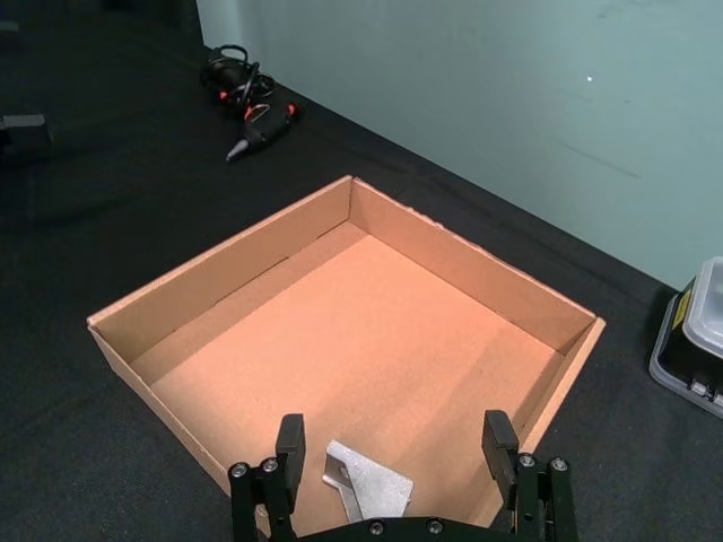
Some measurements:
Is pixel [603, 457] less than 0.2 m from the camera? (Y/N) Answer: N
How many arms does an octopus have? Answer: Eight.
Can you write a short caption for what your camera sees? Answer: A gripper hovers over a shallow cardboard tray with a bent metal piece inside, on a black-covered surface.
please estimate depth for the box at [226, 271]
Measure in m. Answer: 0.275 m
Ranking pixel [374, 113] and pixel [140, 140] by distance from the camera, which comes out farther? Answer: pixel [374, 113]
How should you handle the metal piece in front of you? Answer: Grip it firmly by its flat faces and watch out for its edges, which could be sharp.
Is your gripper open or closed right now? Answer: It's open.
